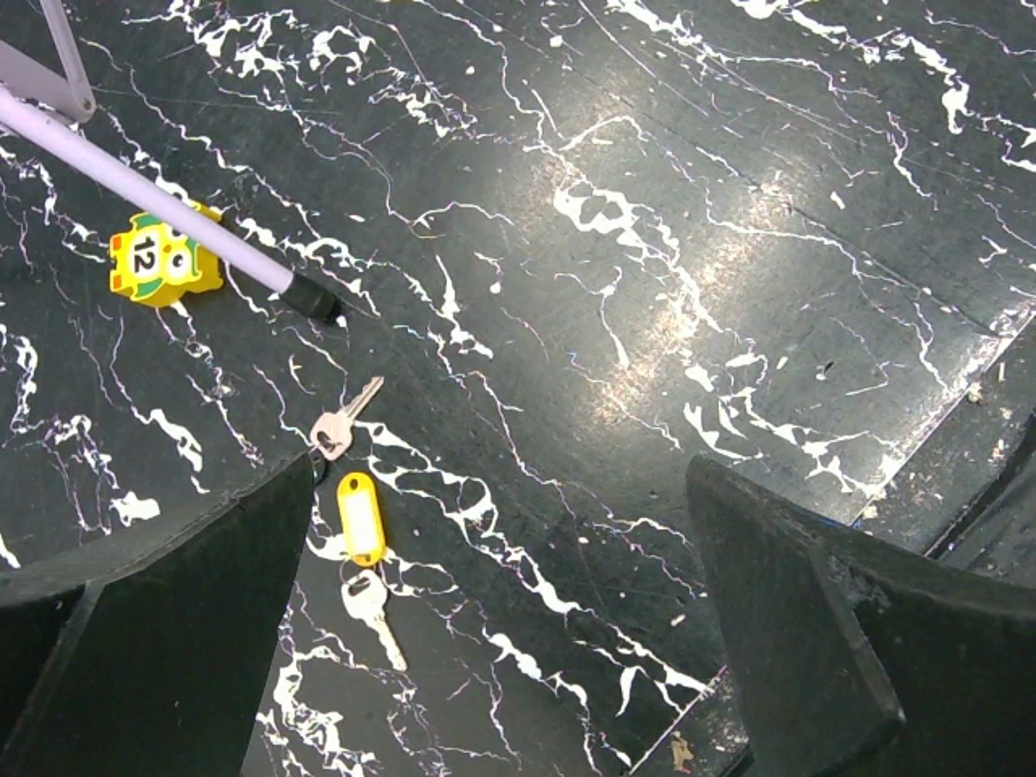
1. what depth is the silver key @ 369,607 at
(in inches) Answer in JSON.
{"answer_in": 12.8}
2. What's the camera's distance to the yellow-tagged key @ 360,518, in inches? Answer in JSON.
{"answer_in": 13.0}
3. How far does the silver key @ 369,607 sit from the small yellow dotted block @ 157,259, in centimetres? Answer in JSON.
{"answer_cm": 24.0}
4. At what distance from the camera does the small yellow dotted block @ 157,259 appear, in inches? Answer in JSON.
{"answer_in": 14.8}
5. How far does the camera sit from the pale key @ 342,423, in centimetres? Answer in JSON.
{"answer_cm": 34.4}
